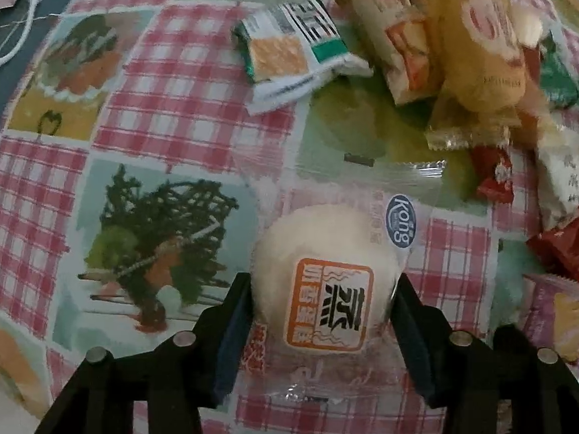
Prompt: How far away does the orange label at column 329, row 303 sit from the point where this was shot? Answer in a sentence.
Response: Measured from the camera, the orange label at column 329, row 303 is 0.095 meters away.

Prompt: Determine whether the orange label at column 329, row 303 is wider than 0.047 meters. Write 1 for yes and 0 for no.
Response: 0

